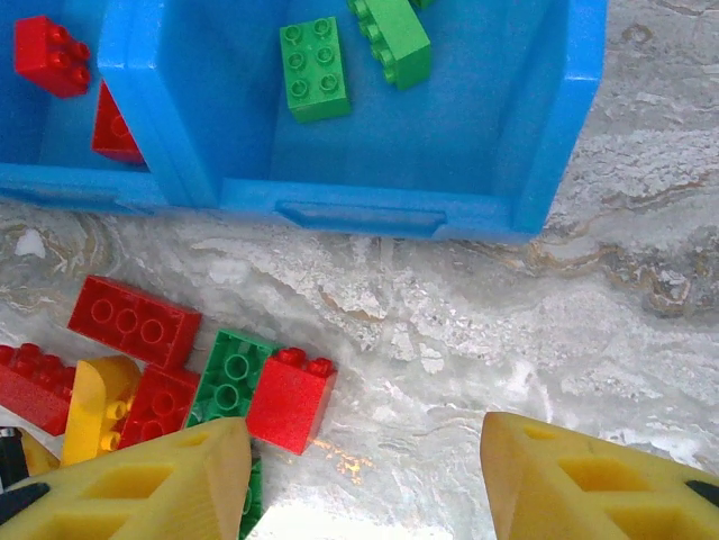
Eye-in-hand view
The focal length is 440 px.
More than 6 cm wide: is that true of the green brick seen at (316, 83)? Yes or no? No
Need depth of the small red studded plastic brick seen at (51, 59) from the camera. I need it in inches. 9.7
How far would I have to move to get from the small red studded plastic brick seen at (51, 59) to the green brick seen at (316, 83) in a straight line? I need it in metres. 0.155
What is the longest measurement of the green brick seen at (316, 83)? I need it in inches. 2.0
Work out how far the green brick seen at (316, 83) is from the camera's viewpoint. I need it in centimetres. 23.3
